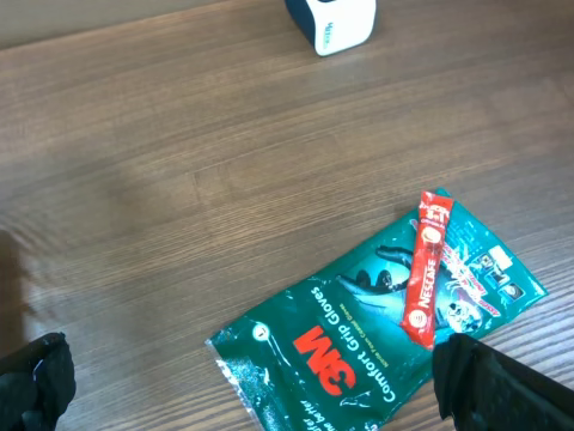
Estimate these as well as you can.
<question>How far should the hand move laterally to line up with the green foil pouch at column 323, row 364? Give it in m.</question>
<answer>right by 0.055 m</answer>
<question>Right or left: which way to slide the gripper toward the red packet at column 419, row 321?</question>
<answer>right</answer>
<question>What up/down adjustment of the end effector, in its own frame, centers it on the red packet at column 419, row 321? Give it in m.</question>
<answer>down by 0.162 m</answer>
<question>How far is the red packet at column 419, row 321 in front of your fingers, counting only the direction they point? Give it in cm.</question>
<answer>approx. 19.7 cm</answer>
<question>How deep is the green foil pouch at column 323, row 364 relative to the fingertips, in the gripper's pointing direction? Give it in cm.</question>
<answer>approx. 16.9 cm</answer>
